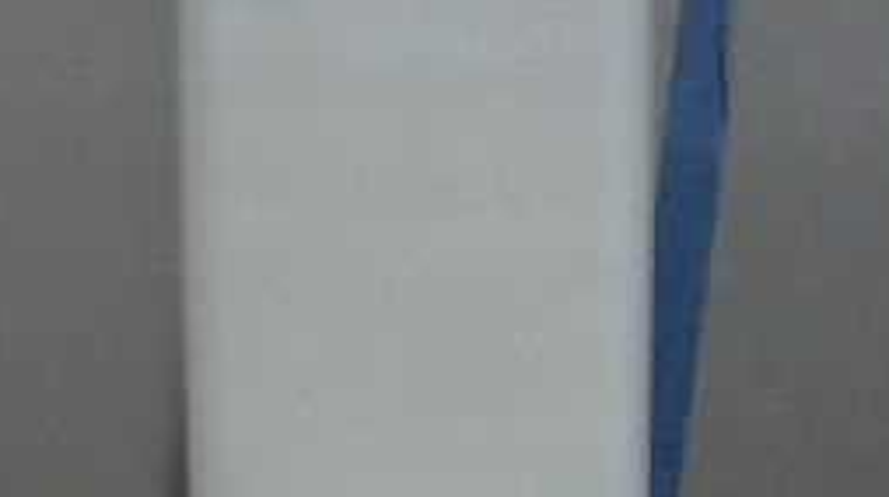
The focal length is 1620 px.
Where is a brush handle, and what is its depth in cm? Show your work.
Position in the image: (439, 306)
Edge pixels: (191, 473), (642, 470)
Span in the image = √((642 − 191)² + (473 − 470)²) = 451 px
True span ≈ 4.4 cm
Depth = focal length × true span / span in the image = 1620 × 4.4 / 451 = 15.8 cm
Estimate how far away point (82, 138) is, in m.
0.288
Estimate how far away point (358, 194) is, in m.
0.151
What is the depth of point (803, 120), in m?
0.263
